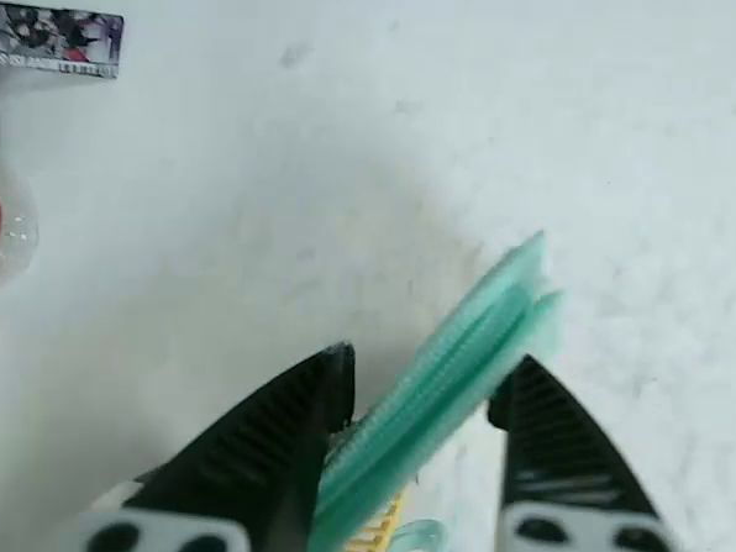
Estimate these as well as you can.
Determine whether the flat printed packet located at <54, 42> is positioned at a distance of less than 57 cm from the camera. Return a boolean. True
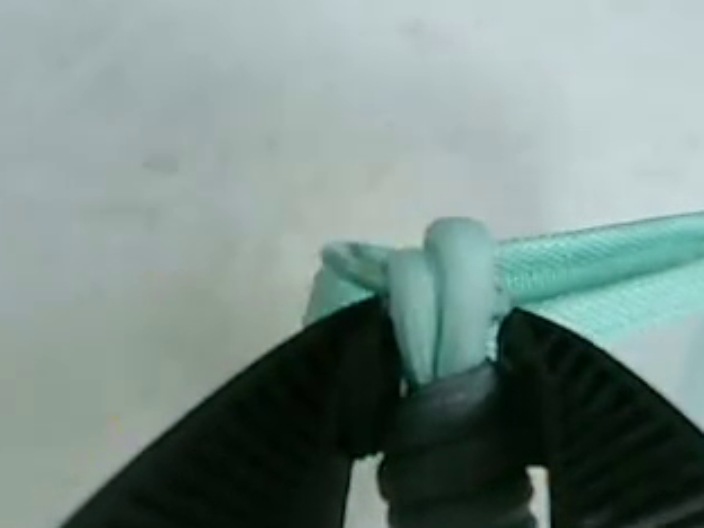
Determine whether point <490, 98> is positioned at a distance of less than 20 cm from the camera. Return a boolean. False
